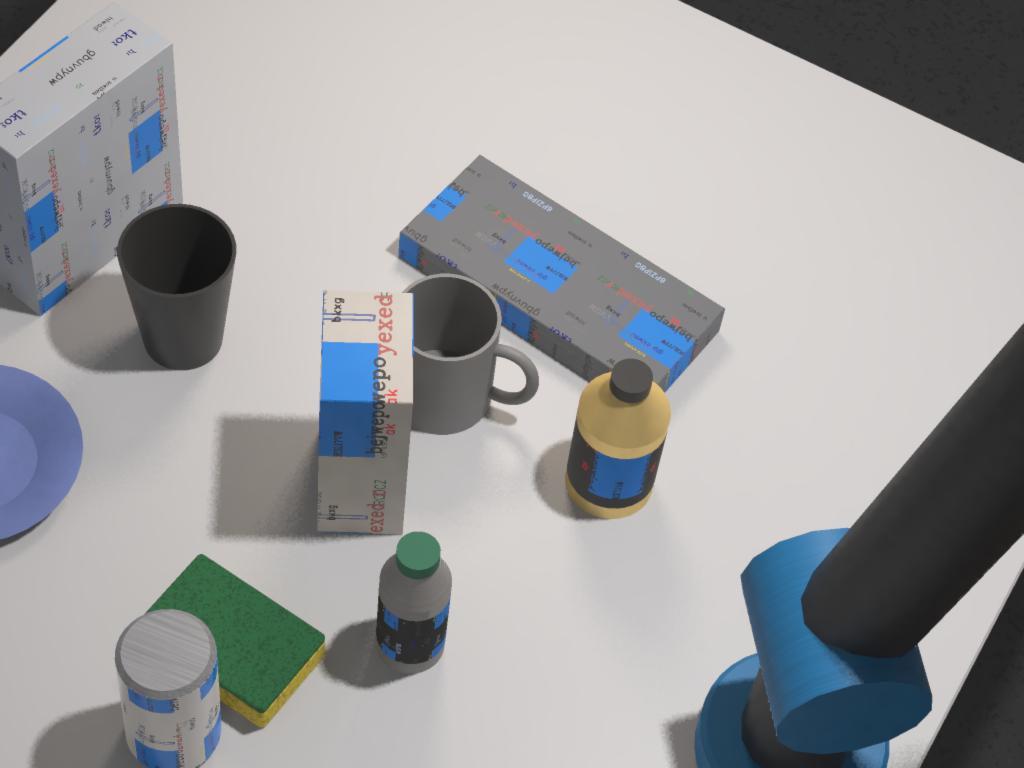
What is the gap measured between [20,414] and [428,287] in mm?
323

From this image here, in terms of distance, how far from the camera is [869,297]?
1817mm

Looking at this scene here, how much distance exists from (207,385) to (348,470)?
0.19 meters

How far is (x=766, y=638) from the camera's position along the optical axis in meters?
1.42

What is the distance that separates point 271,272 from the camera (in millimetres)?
1783

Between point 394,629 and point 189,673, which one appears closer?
point 189,673

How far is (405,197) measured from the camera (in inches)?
72.33

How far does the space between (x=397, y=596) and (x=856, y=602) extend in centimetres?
33.0

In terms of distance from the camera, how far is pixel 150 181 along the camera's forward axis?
1.75 meters

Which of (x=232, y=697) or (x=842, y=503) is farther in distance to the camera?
(x=842, y=503)

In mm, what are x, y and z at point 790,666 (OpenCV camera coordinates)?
(175, 177, 1395)

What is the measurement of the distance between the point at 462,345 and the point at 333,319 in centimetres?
21.2

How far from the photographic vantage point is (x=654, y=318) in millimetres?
1747

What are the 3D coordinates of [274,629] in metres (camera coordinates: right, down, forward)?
(-0.168, 0.173, 1.569)

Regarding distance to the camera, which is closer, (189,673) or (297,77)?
(189,673)

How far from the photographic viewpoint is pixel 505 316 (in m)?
1.76

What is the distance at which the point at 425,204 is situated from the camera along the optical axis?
1.83 metres
